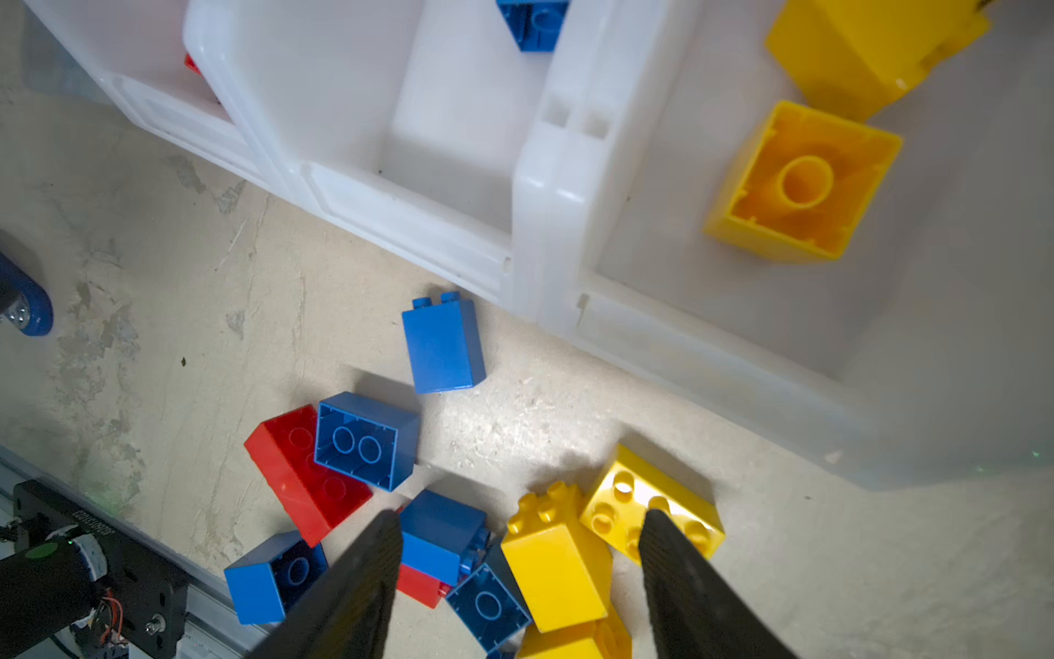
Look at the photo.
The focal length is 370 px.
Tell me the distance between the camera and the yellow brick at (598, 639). About 15.5 centimeters.
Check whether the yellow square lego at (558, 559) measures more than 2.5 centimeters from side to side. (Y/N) Y.
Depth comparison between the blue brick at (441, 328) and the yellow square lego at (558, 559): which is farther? The blue brick.
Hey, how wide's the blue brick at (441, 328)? About 3.4 centimeters.
